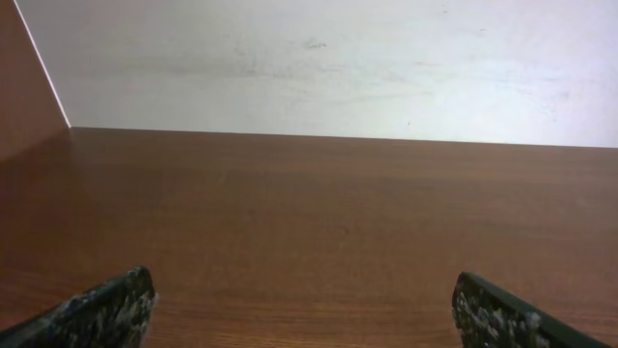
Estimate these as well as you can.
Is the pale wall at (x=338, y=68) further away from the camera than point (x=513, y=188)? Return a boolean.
True
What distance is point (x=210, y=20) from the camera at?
Around 53.4 centimeters
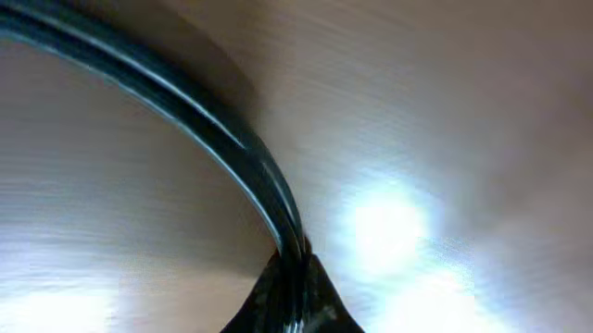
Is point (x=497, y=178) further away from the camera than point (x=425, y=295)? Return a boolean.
False
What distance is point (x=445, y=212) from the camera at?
Around 9.6 centimeters
